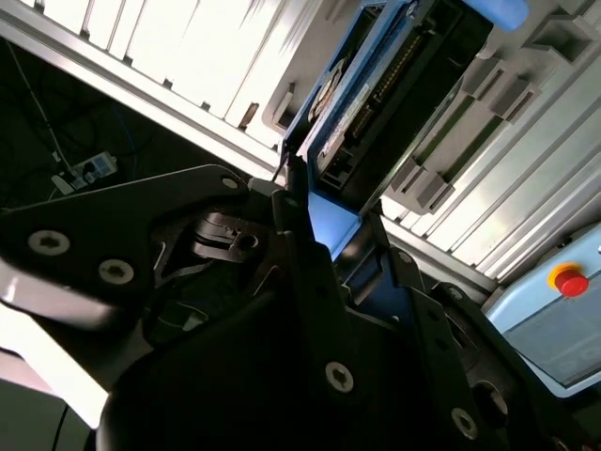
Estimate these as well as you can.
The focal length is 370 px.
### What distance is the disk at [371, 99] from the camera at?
128 mm.

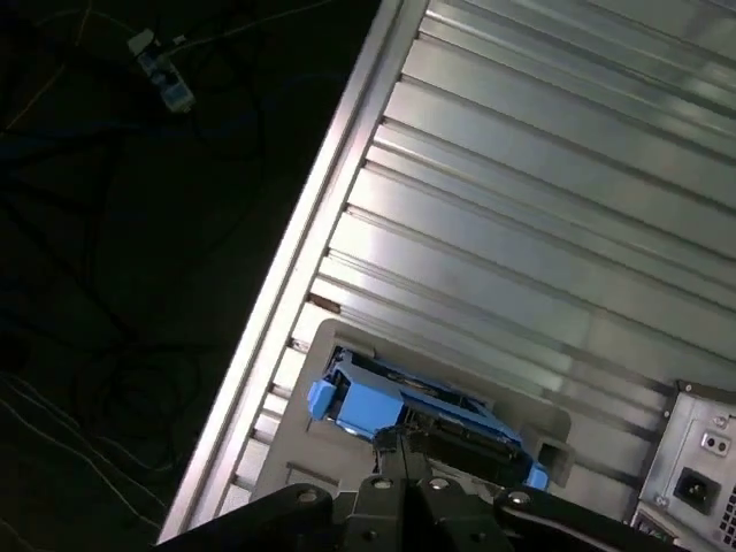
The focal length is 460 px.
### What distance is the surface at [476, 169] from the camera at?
379 mm.

